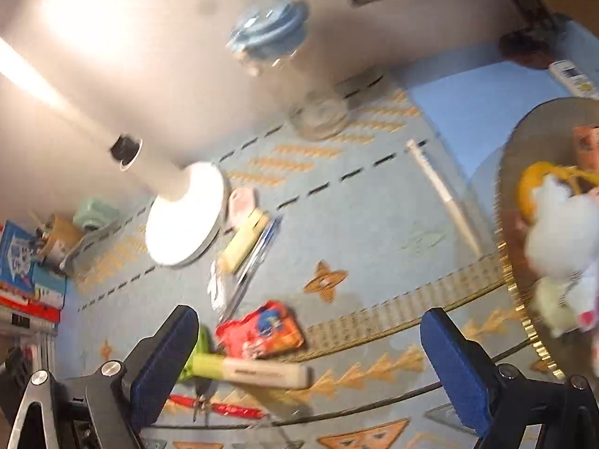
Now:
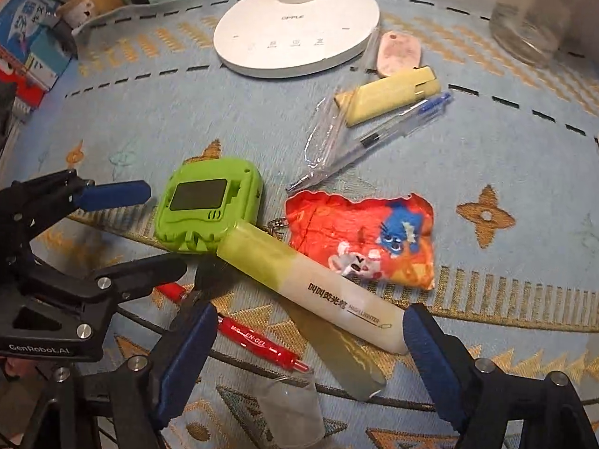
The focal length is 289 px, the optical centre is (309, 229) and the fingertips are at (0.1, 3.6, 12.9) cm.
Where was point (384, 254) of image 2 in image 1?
[263, 340]
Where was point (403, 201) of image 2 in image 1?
[263, 307]
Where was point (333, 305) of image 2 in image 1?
[251, 376]
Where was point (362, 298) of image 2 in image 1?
[263, 366]
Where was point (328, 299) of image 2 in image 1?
[248, 374]
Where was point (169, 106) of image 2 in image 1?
[145, 301]
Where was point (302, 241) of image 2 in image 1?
[230, 350]
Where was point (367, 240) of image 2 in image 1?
[253, 337]
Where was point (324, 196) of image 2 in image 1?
[228, 324]
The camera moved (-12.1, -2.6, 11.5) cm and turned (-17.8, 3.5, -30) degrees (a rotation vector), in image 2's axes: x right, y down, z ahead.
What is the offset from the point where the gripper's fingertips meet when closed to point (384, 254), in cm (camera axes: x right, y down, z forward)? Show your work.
In image 1: (263, 340)
Lens distortion: too large to triangulate
Estimated depth ≈ 14.6 cm
Right of the camera = (x - centre x) · depth / focal length = (384 - 309) · 14.6 / 289 = 3.8 cm
Down from the camera = (y - centre y) · depth / focal length = (254 - 229) · 14.6 / 289 = 1.3 cm
Offset = (right, down, depth) - fingertips = (3.8, 1.3, 14.6) - (0.1, 3.6, 12.9) = (3.7, -2.3, 1.7) cm
Between the fingers? no
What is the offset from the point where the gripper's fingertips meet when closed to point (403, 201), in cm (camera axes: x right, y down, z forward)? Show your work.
In image 1: (263, 307)
Lens distortion: small
Without the rotation = (263, 307) rotated by (17.8, -3.5, 30) degrees = (237, 182)
Shift in x = 237 - 403 = -166 px
Pixels from centre = 237 - 309 = -72 px
Depth = (focal length · move right - pixels from centre · move ahead) / shift = (289 · (-12.1) - (-72) · 11.5) / (-166) = (-3496.9 - (-828)) / (-166) = -2668.9 / (-166) = 16.1 cm
Right of the camera ≈ 5.5 cm
Down from the camera ≈ -1.6 cm
Offset = (right, down, depth) - fingertips = (5.5, -1.6, 16.1) - (0.1, 3.6, 12.9) = (5.4, -5.2, 3.2) cm
Between the fingers? no
